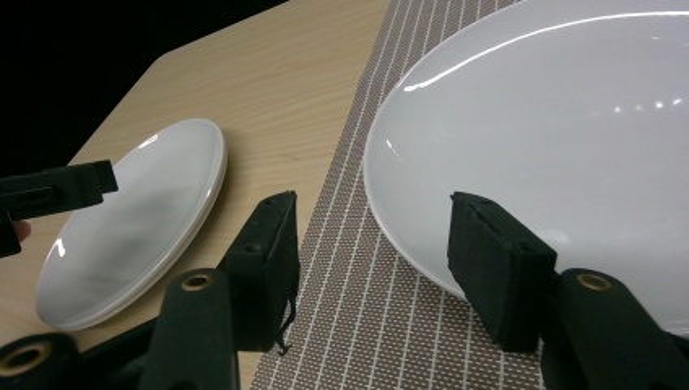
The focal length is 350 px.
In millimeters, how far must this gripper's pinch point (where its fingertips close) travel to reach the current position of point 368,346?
79

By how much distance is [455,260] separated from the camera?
0.288 feet

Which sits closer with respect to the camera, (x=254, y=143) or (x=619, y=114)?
(x=619, y=114)

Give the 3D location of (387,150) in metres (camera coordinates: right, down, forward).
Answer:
(0.026, -0.026, 0.207)

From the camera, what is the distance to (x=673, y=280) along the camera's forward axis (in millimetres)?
119

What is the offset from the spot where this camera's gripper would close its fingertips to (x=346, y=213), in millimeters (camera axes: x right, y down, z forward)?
(-7, 5, 101)

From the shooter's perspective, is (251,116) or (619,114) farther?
(251,116)

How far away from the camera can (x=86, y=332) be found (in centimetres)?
26.6

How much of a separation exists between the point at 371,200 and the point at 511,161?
0.073 meters

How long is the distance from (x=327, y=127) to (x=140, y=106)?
40.0 cm

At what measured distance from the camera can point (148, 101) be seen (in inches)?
20.72

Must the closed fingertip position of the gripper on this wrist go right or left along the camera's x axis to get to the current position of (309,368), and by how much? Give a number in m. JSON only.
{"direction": "left", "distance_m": 0.025}

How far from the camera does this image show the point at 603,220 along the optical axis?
14.1cm

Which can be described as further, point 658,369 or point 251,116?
point 251,116

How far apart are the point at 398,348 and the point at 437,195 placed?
0.261 feet

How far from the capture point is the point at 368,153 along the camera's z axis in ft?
0.672

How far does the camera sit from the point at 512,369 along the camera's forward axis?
0.425 feet

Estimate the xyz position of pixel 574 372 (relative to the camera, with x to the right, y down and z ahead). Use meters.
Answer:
(0.038, 0.029, 0.057)

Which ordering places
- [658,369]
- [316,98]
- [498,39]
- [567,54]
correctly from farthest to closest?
[316,98]
[498,39]
[567,54]
[658,369]

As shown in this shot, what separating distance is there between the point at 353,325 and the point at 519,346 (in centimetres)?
11.1

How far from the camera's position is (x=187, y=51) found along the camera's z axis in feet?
1.932

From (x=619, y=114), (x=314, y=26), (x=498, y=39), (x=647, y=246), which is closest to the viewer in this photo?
(x=647, y=246)

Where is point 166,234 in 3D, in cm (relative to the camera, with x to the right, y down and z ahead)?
(-14.3, 3.3, 28.4)

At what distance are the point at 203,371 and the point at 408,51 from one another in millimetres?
282

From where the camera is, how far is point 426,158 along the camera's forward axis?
0.669 feet

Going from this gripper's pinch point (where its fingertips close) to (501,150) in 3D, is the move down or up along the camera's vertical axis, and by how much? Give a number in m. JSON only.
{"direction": "up", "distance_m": 0.030}

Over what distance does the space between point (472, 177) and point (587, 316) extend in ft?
0.442
